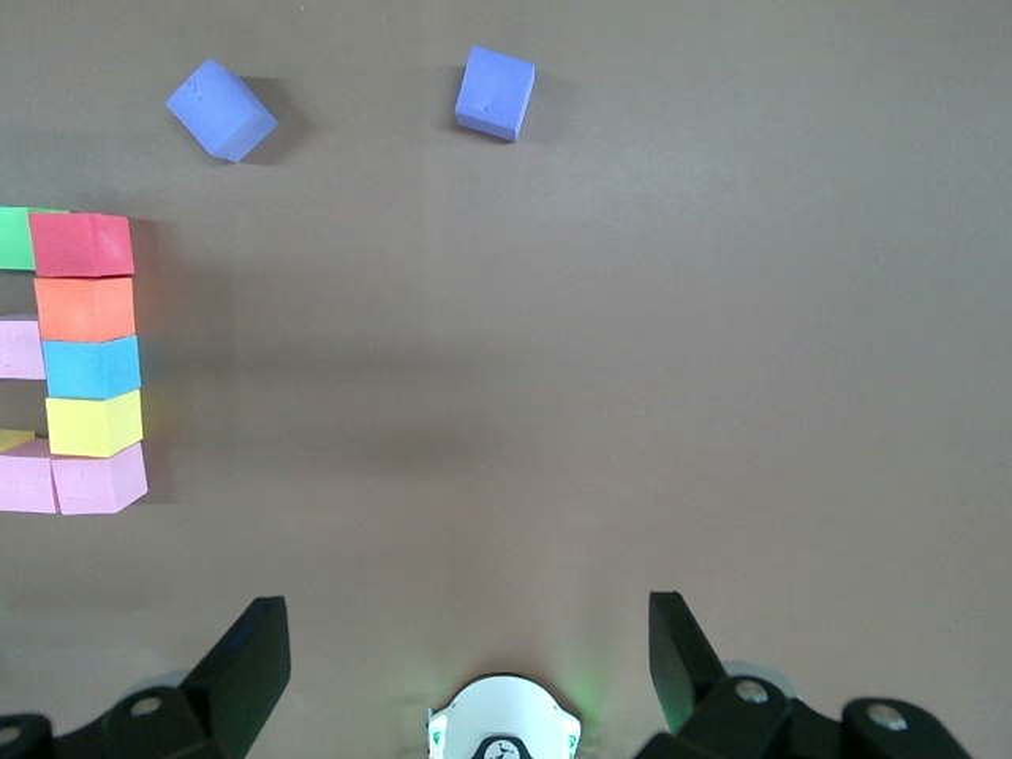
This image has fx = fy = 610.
Q1. For a two-finger grasp, how wide is the pink cube at (92,486)? Answer in mm. Leave out the unit.
A1. 58

Q2. From the camera, how far is the orange block? Answer in mm. Leave out the unit.
A2. 601

Q3. What's the 3D distance the orange block at (79,309) to the pink cube at (92,486)? Answer in mm. Leave out the unit.
A3. 187

